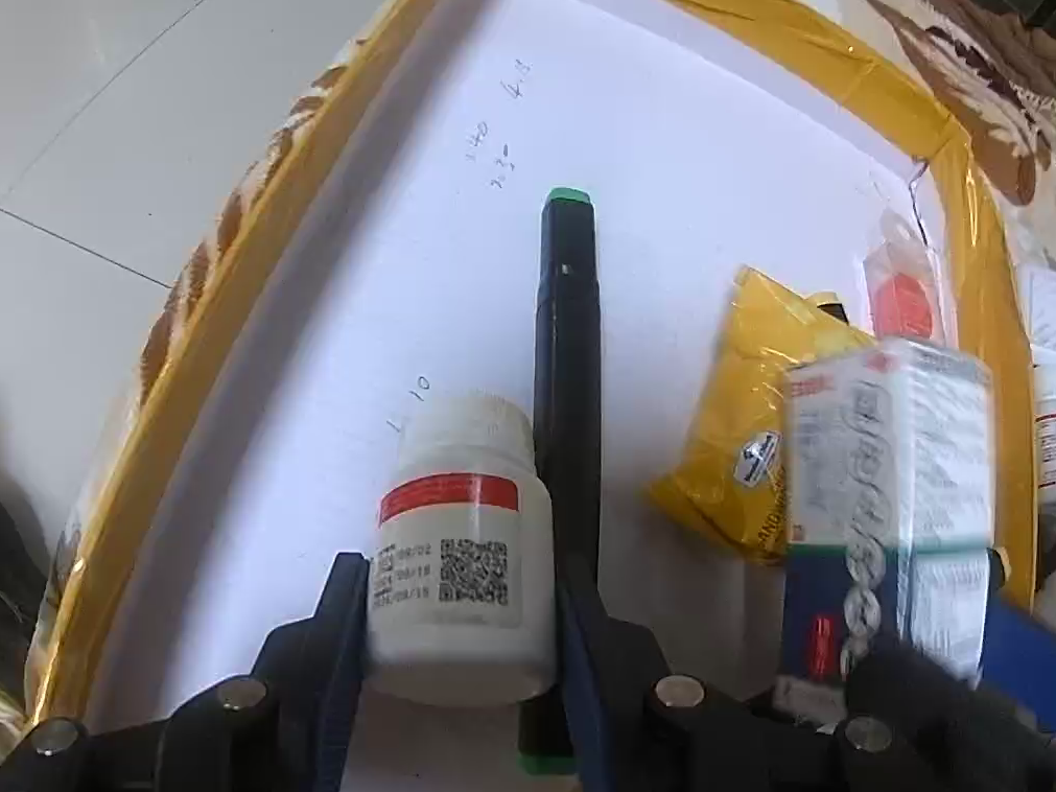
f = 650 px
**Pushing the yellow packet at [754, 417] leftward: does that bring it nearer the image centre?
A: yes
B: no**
A

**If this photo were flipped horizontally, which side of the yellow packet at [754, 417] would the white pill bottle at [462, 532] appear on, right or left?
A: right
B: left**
A

